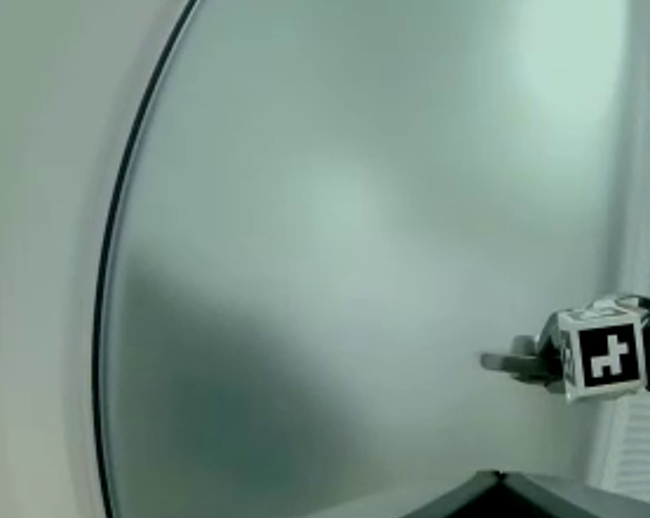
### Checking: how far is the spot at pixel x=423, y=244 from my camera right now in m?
0.496 meters or so.

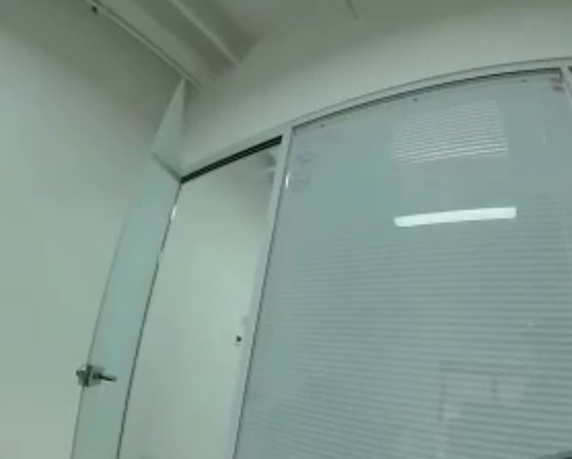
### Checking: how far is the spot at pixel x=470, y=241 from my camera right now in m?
0.905 meters or so.

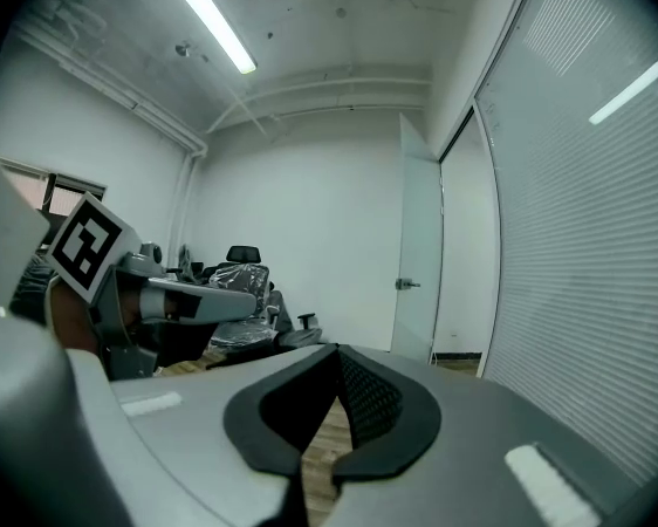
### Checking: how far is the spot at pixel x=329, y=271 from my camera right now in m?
1.924 meters or so.

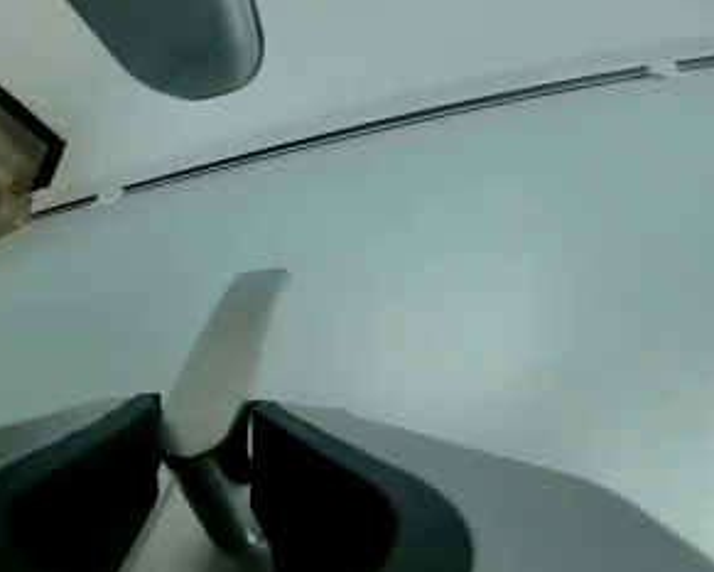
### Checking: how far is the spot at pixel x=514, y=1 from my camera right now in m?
0.599 meters or so.

